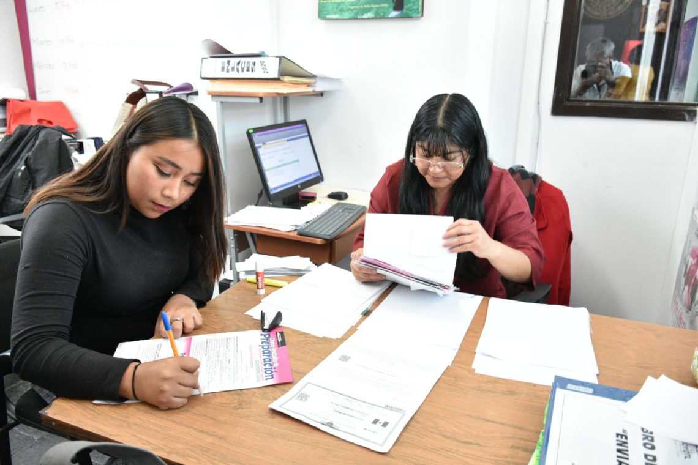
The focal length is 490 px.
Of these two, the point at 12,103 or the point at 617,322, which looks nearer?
the point at 617,322

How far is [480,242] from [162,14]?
2.30 meters

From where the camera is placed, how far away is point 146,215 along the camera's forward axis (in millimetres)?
1190

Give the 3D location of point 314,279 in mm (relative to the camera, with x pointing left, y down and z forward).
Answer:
(100, 136, 1428)

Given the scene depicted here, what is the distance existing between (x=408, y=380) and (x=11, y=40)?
3601mm

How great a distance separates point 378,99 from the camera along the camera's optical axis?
261cm

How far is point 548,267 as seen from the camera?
5.92ft

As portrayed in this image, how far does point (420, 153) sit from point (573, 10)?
48.3 inches

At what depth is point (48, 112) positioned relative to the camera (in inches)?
123

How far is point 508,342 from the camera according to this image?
43.3 inches

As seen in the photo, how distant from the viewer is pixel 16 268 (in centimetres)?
131

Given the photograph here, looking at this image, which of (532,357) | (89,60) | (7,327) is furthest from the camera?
(89,60)

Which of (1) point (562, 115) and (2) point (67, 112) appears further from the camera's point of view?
(2) point (67, 112)

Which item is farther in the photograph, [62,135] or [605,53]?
[62,135]

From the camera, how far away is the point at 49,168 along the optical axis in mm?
2557

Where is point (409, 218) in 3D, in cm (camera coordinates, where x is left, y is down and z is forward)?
(-16, -4, 127)

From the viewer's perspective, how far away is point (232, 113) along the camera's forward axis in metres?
2.38

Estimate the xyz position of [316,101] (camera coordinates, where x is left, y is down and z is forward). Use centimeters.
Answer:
(18, -73, 275)

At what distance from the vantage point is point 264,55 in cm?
220

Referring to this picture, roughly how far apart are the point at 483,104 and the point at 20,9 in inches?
118

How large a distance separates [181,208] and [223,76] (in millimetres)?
1093

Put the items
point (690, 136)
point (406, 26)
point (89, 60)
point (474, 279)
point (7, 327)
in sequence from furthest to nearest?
point (89, 60) → point (406, 26) → point (690, 136) → point (474, 279) → point (7, 327)

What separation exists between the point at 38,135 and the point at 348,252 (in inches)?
68.8
